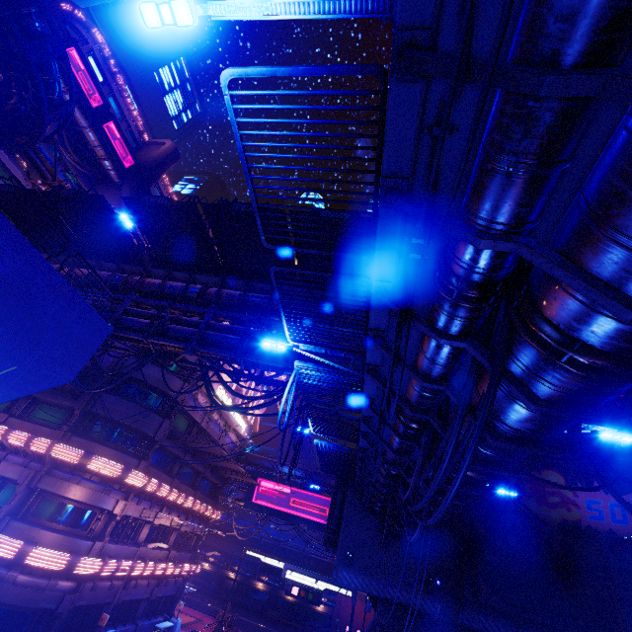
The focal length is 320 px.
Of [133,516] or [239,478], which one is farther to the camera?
[239,478]

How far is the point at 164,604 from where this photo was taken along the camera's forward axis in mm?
28469

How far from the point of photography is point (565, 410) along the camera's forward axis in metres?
4.22

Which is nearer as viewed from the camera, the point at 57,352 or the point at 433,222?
the point at 433,222

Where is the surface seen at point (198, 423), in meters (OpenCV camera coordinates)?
(-10.56, 9.67, 28.52)

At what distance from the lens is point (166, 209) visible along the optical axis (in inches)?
604

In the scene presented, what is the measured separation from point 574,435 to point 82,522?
82.8 feet

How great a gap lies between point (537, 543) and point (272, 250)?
74.5 ft

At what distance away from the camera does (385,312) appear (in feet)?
21.4

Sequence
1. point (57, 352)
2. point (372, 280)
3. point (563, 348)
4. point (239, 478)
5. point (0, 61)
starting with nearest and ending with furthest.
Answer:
point (563, 348) < point (372, 280) < point (57, 352) < point (0, 61) < point (239, 478)

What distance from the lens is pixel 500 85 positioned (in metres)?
2.65

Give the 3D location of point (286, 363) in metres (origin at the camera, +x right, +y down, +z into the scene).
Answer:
(-1.27, 2.09, 13.82)

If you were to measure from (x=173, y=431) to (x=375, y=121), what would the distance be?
84.9 feet

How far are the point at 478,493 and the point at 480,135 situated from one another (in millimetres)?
8152

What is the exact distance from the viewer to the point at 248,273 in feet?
56.4

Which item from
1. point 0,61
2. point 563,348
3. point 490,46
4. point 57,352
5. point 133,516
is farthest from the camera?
point 133,516

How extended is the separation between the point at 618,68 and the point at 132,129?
6769 centimetres

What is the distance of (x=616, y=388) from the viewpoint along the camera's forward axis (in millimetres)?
3879

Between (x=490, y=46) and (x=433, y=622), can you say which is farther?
(x=433, y=622)

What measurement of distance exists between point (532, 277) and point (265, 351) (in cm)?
1200

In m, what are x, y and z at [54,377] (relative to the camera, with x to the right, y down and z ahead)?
(-9.85, 2.33, 11.92)

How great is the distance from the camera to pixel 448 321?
499cm

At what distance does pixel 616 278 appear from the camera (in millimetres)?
2943
